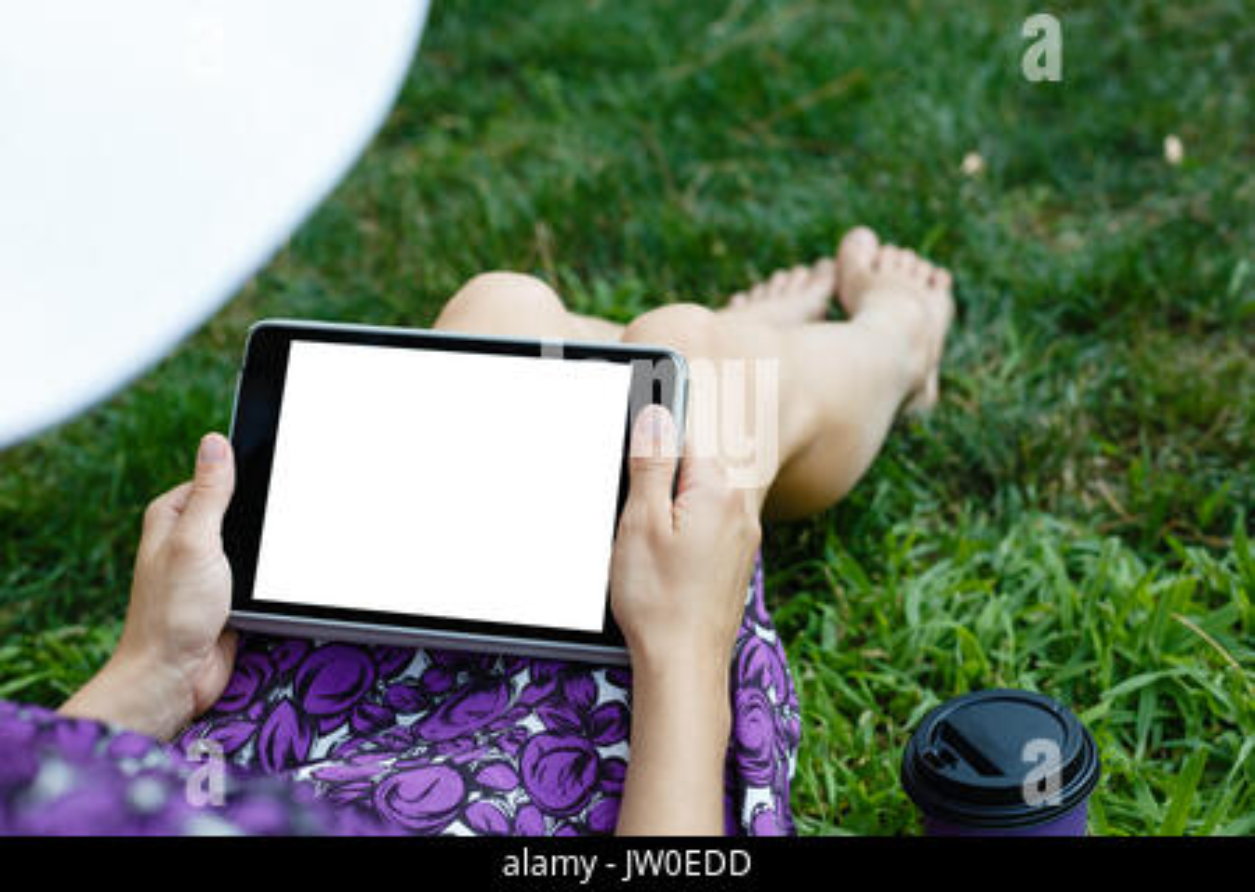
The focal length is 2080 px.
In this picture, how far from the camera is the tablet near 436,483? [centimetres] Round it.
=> ~97 centimetres
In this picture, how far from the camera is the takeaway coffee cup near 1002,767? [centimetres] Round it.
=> ~93 centimetres
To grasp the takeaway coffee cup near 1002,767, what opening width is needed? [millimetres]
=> ~88 millimetres
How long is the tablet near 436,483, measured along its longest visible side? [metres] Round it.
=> ~0.21 metres
